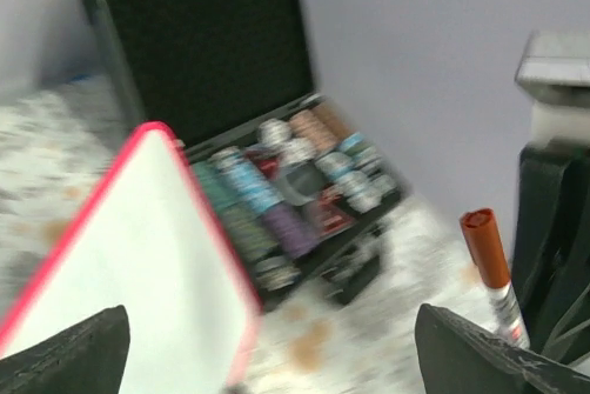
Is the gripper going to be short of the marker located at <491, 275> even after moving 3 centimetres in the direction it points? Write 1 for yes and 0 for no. 1
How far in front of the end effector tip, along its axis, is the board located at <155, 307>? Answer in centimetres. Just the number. 14.3
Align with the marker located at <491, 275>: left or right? right
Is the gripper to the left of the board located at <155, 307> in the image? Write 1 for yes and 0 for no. 0
